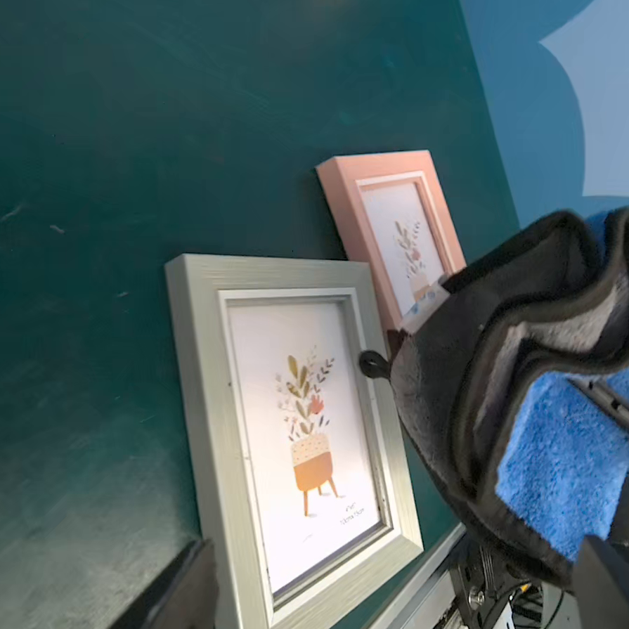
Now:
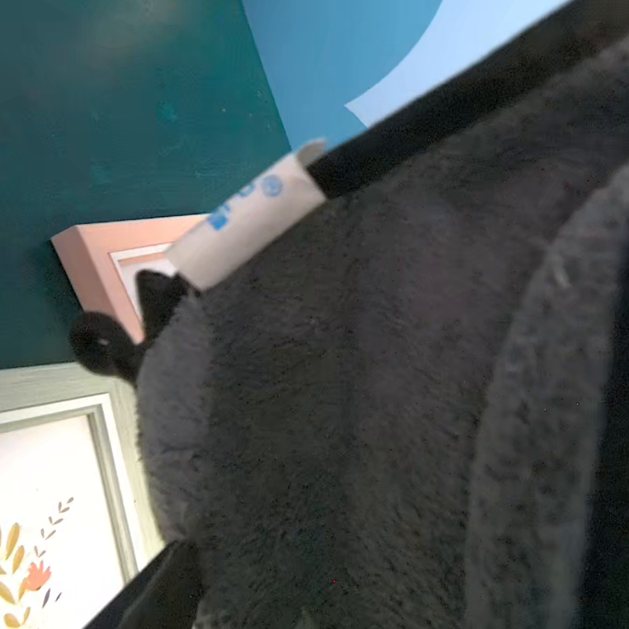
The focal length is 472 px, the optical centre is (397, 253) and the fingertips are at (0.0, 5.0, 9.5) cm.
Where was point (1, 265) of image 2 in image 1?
[287, 184]
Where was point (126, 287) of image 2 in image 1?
[363, 208]
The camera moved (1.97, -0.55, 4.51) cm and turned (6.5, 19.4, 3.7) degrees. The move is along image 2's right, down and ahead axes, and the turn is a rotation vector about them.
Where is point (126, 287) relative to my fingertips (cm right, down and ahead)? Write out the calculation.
In image 1: (363, 208)
Lens distortion: small
With the camera's turn undone = (363, 208) rotated by (-6.5, -19.4, -3.7) degrees = (191, 269)
Parallax in x = 191 - 126 = 65 px
Pixels from centre = 191 - 397 = -206 px
Depth = (focal length * move right - pixels from centre * move ahead) / parallax = (472 * 1.97 - (-206) * 4.51) / 65 = (929.84 - (-929.06)) / 65 = 1858.9 / 65 = 28.6 cm
Right of the camera ~ -16.4 cm
Down from the camera ~ 1.9 cm
From the fingertips = (right, down, depth) - fingertips = (-16.4, 1.9, 28.6) - (0.0, 5.0, 9.5) = (-16.4, -3.1, 19.1) cm
Between the fingers? no
